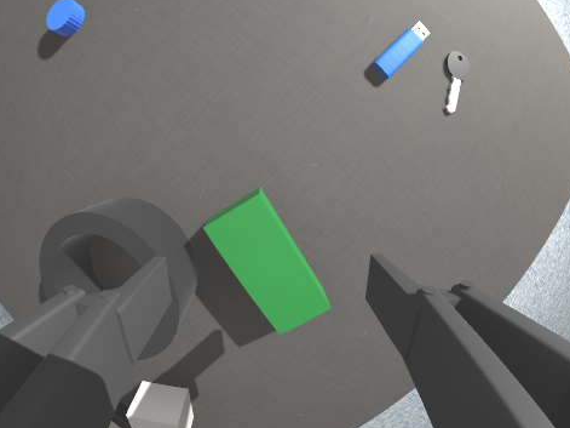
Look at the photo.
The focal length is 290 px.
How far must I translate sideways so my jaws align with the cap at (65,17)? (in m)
left by 0.146 meters

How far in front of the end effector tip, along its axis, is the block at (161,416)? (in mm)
33 millimeters

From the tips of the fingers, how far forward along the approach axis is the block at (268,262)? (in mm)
45 millimeters

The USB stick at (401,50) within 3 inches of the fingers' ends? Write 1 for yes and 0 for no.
0

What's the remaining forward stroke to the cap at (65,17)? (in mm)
56 millimeters

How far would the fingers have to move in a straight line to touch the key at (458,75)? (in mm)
193 millimeters

